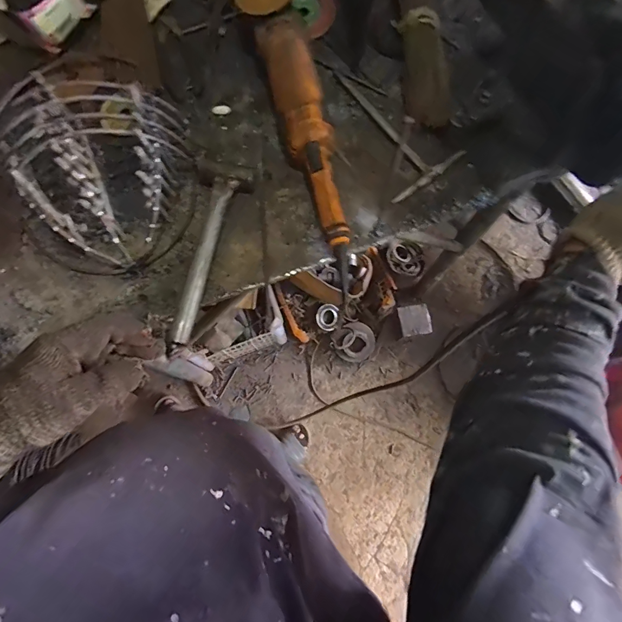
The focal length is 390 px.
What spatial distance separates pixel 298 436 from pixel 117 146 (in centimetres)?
98.6

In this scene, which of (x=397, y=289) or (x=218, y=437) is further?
(x=397, y=289)

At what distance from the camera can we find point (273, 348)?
1349mm

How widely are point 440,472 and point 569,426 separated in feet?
0.33

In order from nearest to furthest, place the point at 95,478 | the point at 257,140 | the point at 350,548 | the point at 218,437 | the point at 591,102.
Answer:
the point at 95,478 < the point at 218,437 < the point at 591,102 < the point at 257,140 < the point at 350,548

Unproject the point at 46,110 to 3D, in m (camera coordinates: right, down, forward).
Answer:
(-0.279, -0.212, 0.412)

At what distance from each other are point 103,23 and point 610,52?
693 mm

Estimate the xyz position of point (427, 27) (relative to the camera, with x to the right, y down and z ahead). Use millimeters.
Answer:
(159, -388, 535)

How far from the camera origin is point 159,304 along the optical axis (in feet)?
1.58

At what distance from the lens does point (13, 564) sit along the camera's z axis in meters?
0.21

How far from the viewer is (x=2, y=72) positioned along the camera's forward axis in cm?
57.5

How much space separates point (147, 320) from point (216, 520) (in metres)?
0.18

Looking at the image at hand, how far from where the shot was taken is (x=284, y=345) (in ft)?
4.47

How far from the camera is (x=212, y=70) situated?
1.898 ft

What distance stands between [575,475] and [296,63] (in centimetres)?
50.5

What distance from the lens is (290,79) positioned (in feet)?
1.57

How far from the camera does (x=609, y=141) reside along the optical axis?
418mm

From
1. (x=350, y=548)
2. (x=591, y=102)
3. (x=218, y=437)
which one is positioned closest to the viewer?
(x=218, y=437)

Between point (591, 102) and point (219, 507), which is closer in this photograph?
point (219, 507)

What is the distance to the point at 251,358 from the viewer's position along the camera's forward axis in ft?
4.41

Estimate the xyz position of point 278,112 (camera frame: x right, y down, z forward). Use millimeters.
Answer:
(-43, -263, 517)

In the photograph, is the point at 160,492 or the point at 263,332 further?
the point at 263,332

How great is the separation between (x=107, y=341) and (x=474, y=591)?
0.32 m
